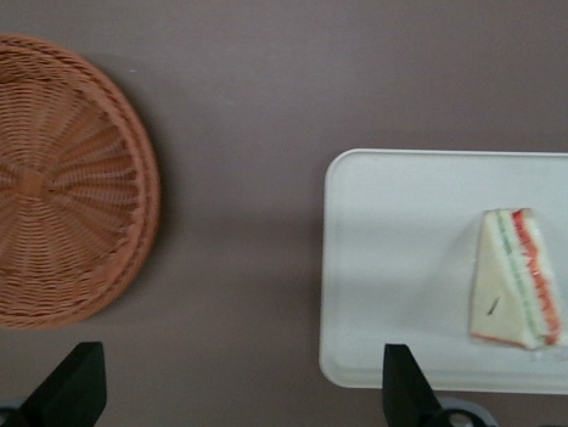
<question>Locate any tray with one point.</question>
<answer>x=389, y=265</answer>
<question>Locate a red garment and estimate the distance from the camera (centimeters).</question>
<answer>I can't tell, because I don't see any red garment.</answer>
